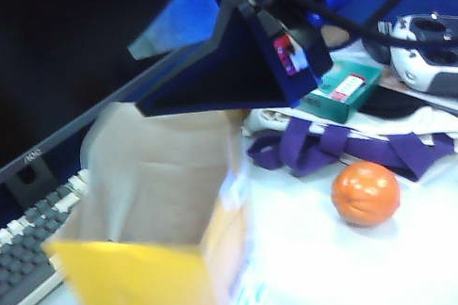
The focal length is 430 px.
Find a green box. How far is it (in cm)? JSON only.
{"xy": [324, 102], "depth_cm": 61.0}
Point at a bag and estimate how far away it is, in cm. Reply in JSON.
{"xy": [155, 249], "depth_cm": 23.3}
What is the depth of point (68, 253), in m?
0.253
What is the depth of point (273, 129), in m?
0.661
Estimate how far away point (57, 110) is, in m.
0.553
